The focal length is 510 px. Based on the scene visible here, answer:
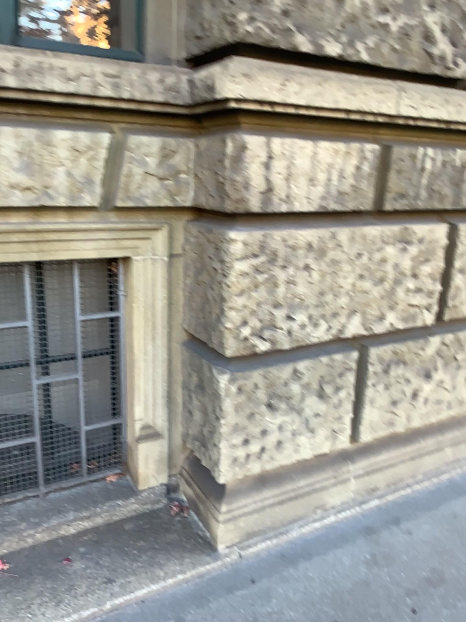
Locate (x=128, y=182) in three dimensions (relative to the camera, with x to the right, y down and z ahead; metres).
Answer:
(-0.36, -0.43, 1.80)

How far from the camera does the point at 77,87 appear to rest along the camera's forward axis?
1613 millimetres

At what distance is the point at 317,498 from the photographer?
222 cm

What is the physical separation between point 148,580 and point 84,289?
1.12 m

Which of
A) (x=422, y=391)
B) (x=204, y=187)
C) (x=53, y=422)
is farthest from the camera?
(x=422, y=391)

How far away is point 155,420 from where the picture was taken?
2.18 meters

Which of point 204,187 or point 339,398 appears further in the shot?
point 339,398

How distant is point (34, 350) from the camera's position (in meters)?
1.98

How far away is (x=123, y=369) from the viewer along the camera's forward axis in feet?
7.02

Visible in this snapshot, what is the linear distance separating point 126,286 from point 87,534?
39.4 inches

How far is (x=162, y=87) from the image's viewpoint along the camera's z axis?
1713mm

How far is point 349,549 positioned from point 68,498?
1182 mm

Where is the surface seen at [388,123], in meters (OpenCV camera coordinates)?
(0.59, -0.68, 1.94)

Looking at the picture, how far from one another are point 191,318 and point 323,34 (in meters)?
1.12

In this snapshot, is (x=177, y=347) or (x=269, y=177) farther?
(x=177, y=347)

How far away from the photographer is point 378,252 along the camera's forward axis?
79.9 inches

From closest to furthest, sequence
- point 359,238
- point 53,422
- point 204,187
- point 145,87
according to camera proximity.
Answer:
point 145,87 → point 204,187 → point 359,238 → point 53,422

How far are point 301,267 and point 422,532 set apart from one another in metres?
1.32

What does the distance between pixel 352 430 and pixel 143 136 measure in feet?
4.85

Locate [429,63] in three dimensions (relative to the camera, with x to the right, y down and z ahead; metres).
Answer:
(0.74, -0.91, 1.93)

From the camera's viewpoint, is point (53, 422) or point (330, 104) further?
point (53, 422)

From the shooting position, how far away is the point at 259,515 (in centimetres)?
208

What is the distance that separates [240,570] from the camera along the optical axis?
1.97 m
